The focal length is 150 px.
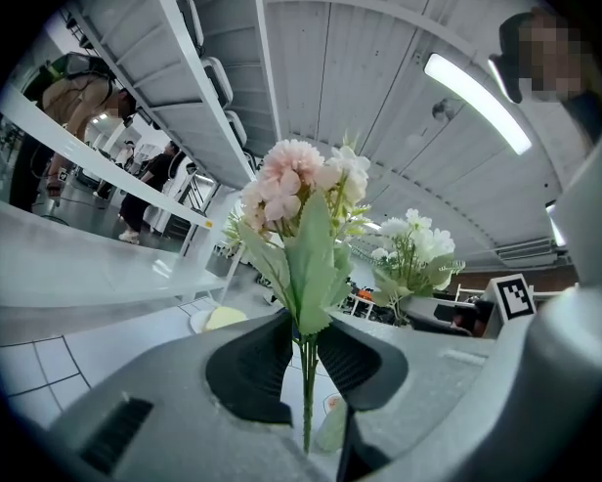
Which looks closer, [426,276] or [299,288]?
[299,288]

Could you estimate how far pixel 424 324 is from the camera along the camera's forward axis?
0.470ft

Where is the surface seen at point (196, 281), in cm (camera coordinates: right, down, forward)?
(-73.9, 28.4, 91.1)

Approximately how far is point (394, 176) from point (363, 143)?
0.742 meters

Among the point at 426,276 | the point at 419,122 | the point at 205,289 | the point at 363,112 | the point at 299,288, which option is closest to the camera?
the point at 299,288

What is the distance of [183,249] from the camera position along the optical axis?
1369 millimetres

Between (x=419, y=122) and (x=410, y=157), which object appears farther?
(x=410, y=157)

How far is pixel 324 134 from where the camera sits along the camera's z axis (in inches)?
78.01

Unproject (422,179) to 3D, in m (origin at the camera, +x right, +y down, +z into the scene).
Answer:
(1.944, -0.993, 1.849)

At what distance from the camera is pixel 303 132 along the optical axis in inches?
83.04

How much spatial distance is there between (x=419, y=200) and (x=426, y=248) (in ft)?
8.635

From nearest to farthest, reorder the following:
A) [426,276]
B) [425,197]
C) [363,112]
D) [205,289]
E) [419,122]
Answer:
[426,276], [205,289], [419,122], [363,112], [425,197]

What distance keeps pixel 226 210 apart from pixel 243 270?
3.338 m

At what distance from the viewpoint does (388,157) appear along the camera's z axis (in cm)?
185.8

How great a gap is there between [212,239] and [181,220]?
2620 millimetres

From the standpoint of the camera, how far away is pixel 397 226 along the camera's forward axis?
9.82 inches

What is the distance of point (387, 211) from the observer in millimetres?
3149

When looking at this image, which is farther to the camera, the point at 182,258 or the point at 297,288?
the point at 182,258

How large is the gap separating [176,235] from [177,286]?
3.488 meters

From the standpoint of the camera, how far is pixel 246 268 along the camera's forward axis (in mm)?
4558

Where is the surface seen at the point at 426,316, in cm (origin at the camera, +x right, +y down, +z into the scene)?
(15.5, 9.4, 13.7)

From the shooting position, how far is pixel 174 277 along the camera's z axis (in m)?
0.762

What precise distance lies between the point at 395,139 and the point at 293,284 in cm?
234.2
